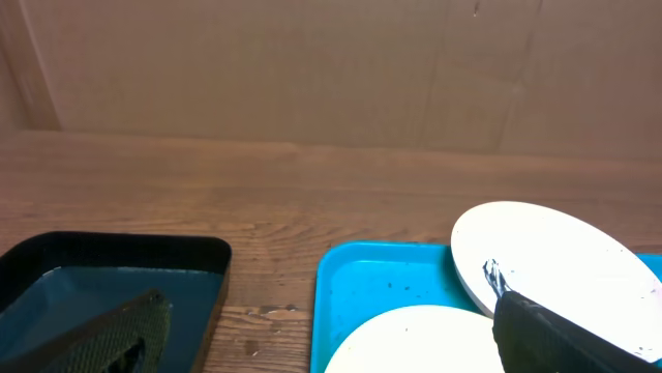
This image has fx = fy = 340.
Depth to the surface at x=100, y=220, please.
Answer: 391 mm
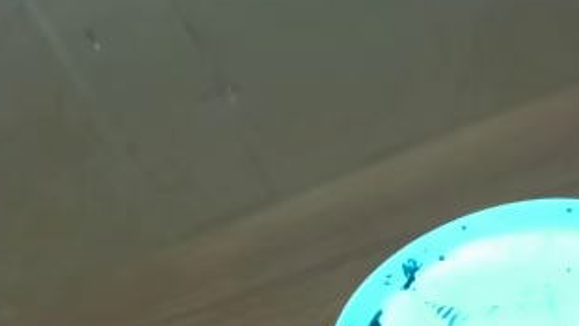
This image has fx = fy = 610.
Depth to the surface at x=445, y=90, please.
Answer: 591 mm
